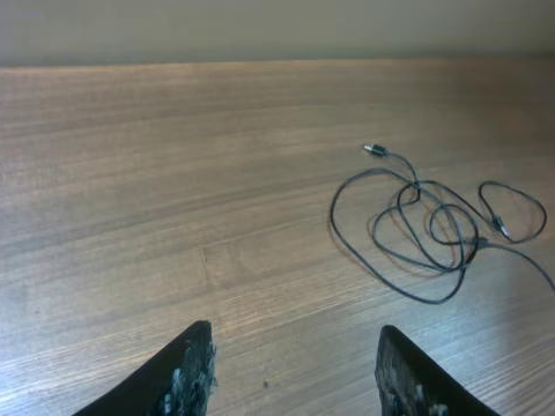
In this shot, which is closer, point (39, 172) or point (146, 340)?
point (146, 340)

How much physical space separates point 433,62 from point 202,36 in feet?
1.41

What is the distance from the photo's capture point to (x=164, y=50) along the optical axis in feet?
1.73

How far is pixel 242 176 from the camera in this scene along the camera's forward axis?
0.47m

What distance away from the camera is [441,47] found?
2.291ft

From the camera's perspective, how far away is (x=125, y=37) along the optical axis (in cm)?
49.3

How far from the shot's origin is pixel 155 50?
1.716ft

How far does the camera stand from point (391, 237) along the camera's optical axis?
0.48 m

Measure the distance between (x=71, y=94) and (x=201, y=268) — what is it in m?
0.28

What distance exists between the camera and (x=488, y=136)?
2.046 ft

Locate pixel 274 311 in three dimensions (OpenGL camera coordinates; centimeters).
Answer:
(-0.3, -11.0, -39.8)

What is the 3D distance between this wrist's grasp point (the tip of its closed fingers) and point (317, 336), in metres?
0.32

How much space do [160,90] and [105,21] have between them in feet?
0.32

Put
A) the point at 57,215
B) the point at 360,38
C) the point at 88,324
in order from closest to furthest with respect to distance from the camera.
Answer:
1. the point at 88,324
2. the point at 57,215
3. the point at 360,38

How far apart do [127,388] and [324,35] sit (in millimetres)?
615

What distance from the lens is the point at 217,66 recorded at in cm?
55.0

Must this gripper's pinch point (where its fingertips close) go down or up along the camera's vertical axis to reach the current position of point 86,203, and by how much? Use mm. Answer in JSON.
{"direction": "up", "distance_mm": 38}

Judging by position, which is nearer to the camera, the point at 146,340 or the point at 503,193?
the point at 146,340

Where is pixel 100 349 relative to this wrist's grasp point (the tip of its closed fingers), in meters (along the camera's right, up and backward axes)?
(-0.165, -0.094, -0.251)

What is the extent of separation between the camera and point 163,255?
40.0 centimetres

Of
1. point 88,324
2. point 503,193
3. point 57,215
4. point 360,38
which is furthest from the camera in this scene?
point 360,38

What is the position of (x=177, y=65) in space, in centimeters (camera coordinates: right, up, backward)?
(-13.9, 20.0, -53.2)

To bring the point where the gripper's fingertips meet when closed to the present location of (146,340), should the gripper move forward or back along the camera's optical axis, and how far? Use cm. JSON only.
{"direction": "forward", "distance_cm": 26.3}

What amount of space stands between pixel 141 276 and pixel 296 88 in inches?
13.85

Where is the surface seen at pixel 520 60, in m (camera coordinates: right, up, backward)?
(0.526, 0.319, -0.772)

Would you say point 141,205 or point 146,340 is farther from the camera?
point 141,205

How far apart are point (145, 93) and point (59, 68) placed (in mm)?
106
